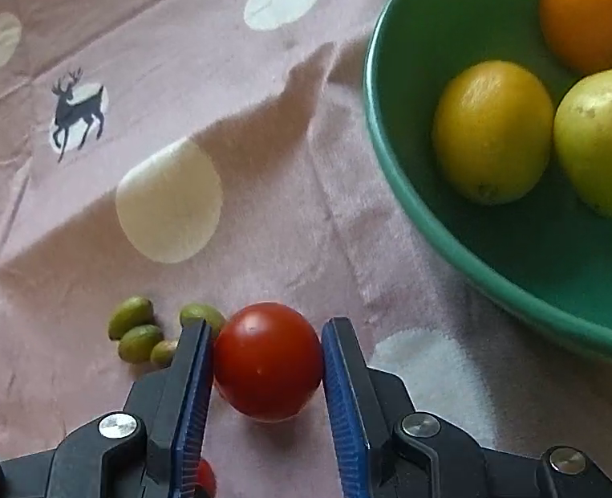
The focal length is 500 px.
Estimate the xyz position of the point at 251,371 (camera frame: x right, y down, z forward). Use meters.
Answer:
(-0.012, 0.027, 0.107)

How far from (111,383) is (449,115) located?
219 millimetres

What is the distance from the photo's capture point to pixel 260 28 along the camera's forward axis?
32.5 centimetres

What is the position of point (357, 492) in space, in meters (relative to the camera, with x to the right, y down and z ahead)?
(0.009, 0.038, 0.071)

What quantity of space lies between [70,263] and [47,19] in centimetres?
30.3

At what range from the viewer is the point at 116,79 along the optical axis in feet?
1.23

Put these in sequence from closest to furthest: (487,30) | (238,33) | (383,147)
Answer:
1. (383,147)
2. (487,30)
3. (238,33)

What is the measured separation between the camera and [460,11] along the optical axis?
0.19 m

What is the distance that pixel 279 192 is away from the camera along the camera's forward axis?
0.24 metres

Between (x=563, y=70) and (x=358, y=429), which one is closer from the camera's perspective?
(x=358, y=429)

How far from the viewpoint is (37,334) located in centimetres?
28.3

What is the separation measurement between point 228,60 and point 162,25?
10.5cm

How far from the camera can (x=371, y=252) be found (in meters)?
0.19

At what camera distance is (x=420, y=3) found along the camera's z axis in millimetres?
176

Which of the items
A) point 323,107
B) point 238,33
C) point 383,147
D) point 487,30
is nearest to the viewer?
point 383,147

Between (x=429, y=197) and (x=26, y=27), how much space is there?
0.47m

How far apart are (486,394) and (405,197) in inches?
2.63

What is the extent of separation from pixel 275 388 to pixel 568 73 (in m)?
0.19

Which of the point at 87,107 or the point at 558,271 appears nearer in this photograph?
the point at 558,271

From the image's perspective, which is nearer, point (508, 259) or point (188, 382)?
point (188, 382)

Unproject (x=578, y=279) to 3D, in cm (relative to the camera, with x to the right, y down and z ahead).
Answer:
(10.4, 1.3, 16.8)

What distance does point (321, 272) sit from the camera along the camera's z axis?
211 mm

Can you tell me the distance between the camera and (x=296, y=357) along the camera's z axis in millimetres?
110
